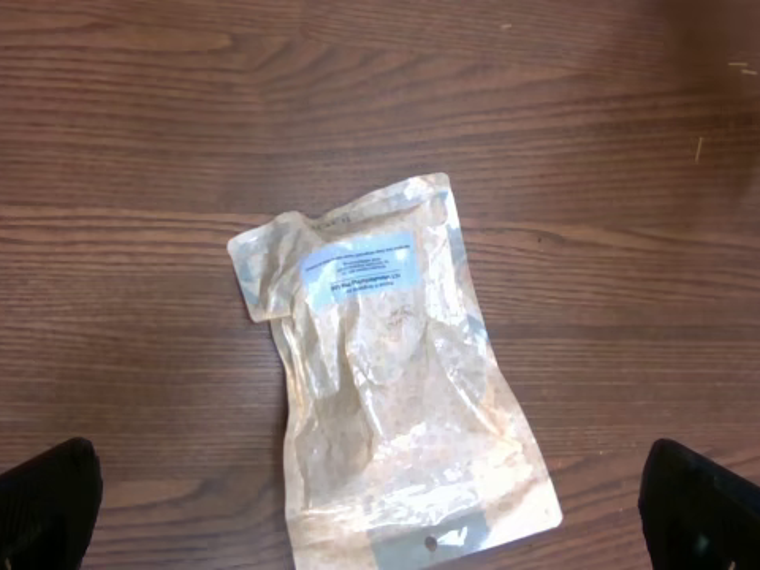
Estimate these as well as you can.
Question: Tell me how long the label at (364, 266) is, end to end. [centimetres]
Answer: Best guess, 7.3 cm.

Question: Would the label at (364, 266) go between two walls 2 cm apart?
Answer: No

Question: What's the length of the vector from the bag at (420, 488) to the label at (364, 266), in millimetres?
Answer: Around 133 mm, point to point.

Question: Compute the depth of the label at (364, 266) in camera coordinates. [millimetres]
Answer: The depth is 307 mm.

